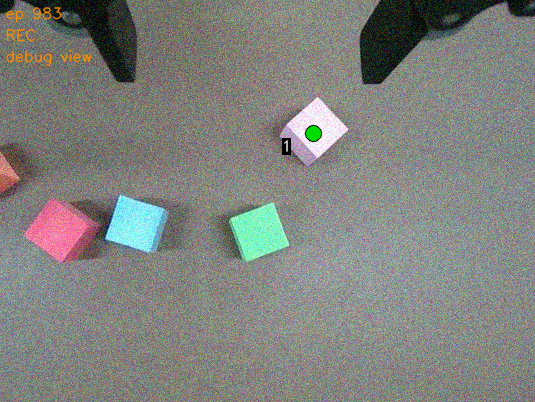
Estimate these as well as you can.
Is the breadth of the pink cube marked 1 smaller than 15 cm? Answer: yes
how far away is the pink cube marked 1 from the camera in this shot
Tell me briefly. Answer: 51.4 cm, roughly.
